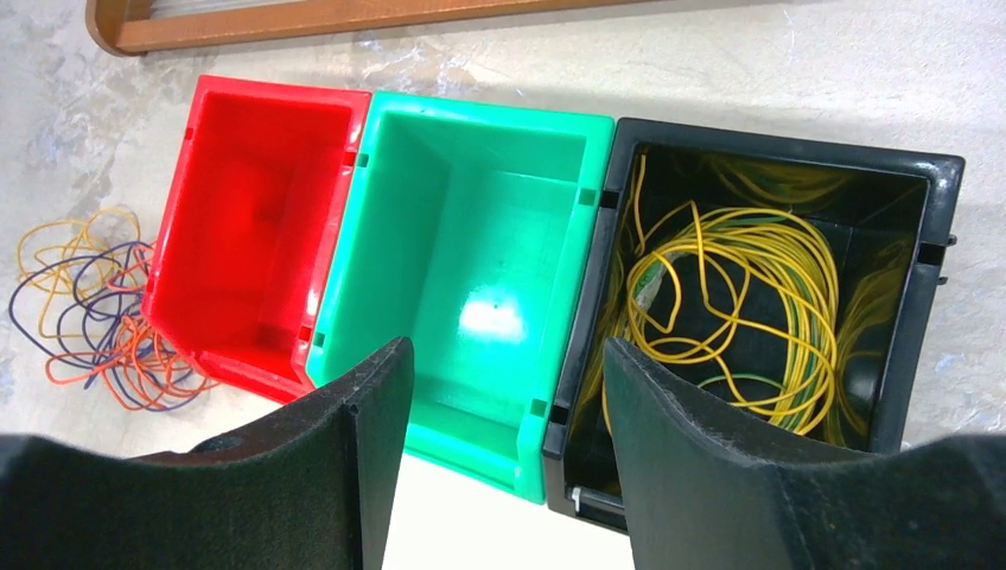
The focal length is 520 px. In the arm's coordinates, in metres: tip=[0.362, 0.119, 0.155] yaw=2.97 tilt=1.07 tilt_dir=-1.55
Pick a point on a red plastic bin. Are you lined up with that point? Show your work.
Red plastic bin: at (271, 145)
Spot straight below the gripper: (560, 351)
Error right in the picture ≈ -0.201 m
Error up in the picture ≈ 0.134 m
Picture right, in the arm's axes = (cos(yaw), sin(yaw)) = (cos(2.97), sin(2.97)) = (-0.985, 0.171)
Picture up, in the arm's axes = (-sin(yaw), cos(yaw)) = (-0.171, -0.985)
Move = error right · picture right + error up · picture up = -0.201 · (-0.985, 0.171) + 0.134 · (-0.171, -0.985) = (0.175, -0.166) m
Goal = tip + move = (0.362, 0.119) + (0.175, -0.166) = (0.537, -0.047) m
Distance to move = √(0.175² + (-0.166)²) = 0.241 m
Lined up (within 0.02 m)? 0.241 ≥ 0.02, so no
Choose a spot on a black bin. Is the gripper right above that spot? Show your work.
Black bin: at (878, 207)
Spot straight below the gripper: (560, 351)
Error right in the picture ≈ 0.127 m
Error up in the picture ≈ 0.060 m
Picture right, in the arm's axes = (cos(yaw), sin(yaw)) = (cos(2.97), sin(2.97)) = (-0.985, 0.171)
Picture up, in the arm's axes = (-sin(yaw), cos(yaw)) = (-0.171, -0.985)
Move = error right · picture right + error up · picture up = 0.127 · (-0.985, 0.171) + 0.060 · (-0.171, -0.985) = (-0.135, -0.037) m
Goal = tip + move = (0.362, 0.119) + (-0.135, -0.037) = (0.227, 0.082) m
Distance to move = √((-0.135)² + (-0.037)²) = 0.140 m
Lined up (within 0.02 m)? 0.140 ≥ 0.02, so no
